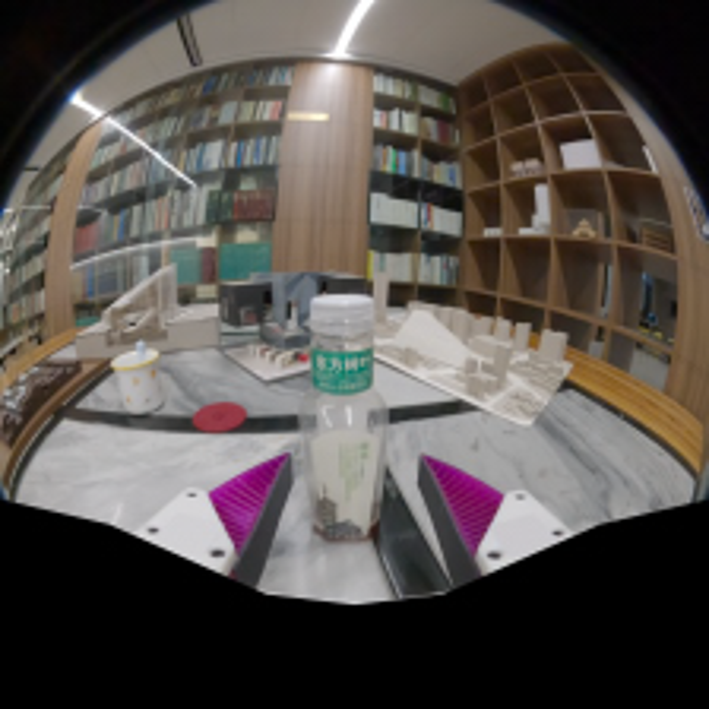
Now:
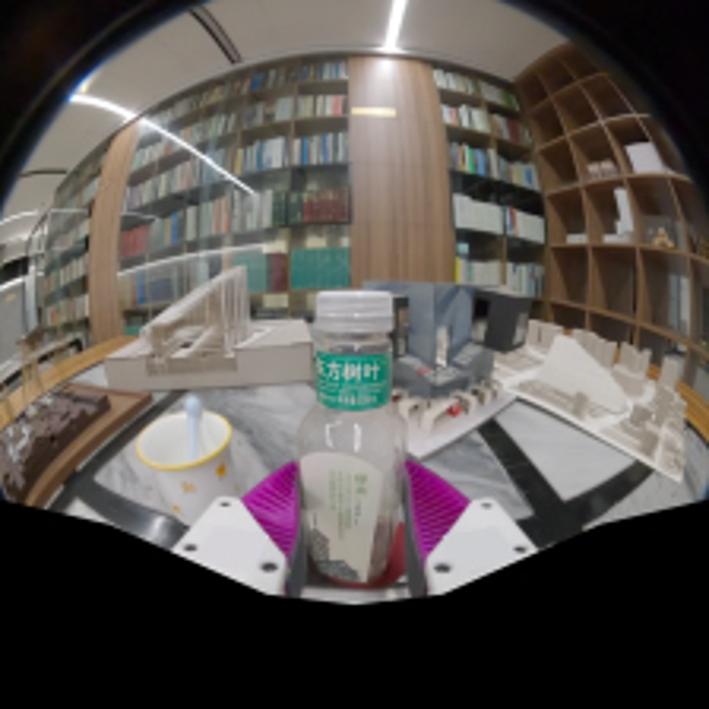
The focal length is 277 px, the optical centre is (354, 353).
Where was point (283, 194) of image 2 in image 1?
[216, 194]
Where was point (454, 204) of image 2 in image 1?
[371, 201]
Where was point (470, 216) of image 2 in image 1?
[385, 212]
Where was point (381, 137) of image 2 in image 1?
[310, 140]
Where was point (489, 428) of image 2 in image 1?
hidden
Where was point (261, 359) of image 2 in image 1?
[183, 330]
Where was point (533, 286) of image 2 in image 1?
[446, 275]
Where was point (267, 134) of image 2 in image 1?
[209, 137]
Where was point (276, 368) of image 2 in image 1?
[194, 337]
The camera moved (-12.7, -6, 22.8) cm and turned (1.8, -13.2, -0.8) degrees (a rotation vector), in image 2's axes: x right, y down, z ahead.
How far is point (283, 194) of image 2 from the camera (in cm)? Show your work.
Same point in image 1: (216, 194)
Lens distortion: too large to triangulate
Estimated depth ≈ 175.8 cm
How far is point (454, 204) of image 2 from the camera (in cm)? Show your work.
Same point in image 1: (371, 201)
Lens distortion: too large to triangulate
Estimated depth ≈ 177.9 cm
